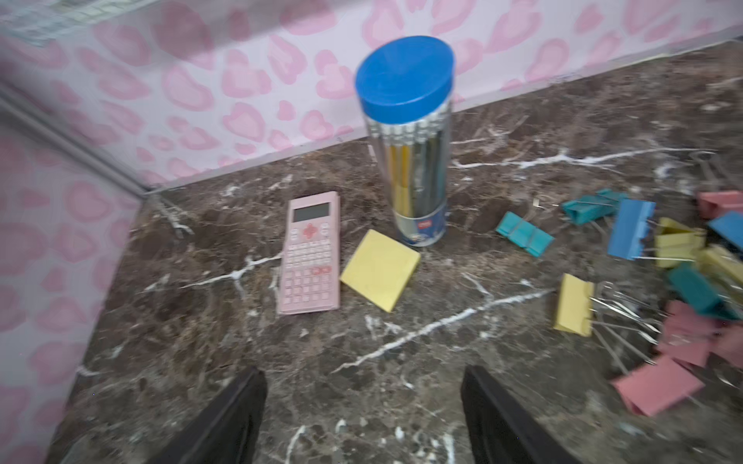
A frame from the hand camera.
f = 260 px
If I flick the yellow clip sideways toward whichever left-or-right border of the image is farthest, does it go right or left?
left
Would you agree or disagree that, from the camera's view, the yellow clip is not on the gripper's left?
agree
